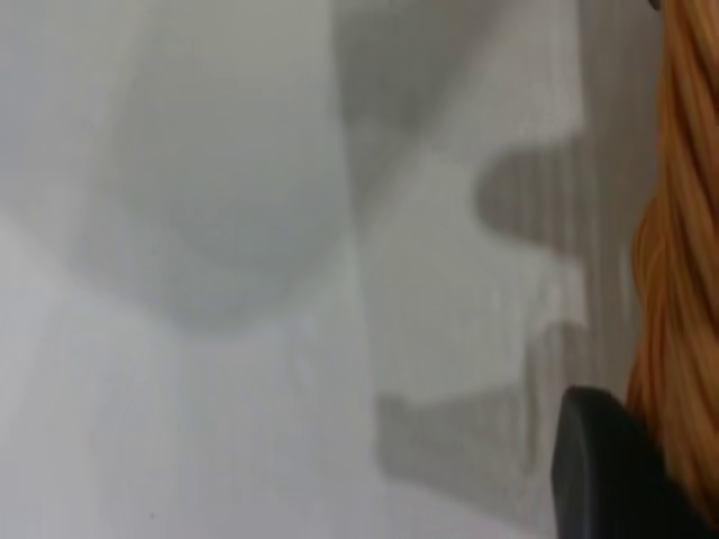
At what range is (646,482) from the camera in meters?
0.093

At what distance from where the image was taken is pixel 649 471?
97 mm

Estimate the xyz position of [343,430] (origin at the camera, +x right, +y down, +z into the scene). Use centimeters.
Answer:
(-0.7, 4.8, 21.5)

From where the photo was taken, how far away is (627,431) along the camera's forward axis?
107mm

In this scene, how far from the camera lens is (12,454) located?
0.251m

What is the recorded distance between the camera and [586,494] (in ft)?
0.304

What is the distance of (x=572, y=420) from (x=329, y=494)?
120 millimetres

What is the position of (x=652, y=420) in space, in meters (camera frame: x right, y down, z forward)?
(0.046, 0.023, 0.111)

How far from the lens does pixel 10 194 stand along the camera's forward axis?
239 mm

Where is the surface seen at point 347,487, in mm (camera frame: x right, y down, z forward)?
(-6, 66, 216)

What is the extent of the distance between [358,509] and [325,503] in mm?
11

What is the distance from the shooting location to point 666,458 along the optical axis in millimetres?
102

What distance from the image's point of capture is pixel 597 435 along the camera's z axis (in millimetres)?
107

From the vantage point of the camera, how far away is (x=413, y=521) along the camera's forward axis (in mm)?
211
